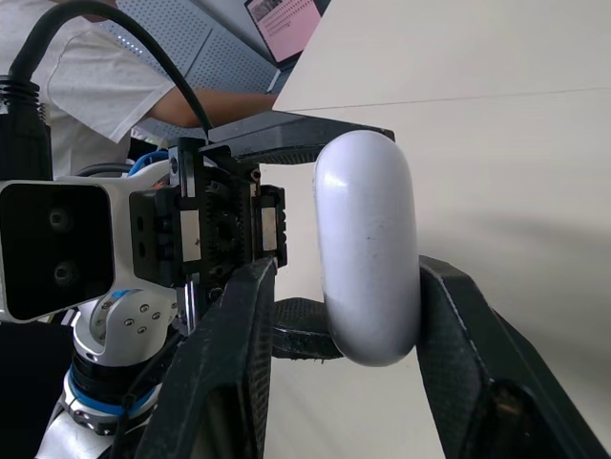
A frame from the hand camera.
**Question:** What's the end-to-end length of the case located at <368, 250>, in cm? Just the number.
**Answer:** 5.2

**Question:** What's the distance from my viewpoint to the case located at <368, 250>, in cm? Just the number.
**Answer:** 7.5

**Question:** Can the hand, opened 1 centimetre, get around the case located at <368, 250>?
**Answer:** No.

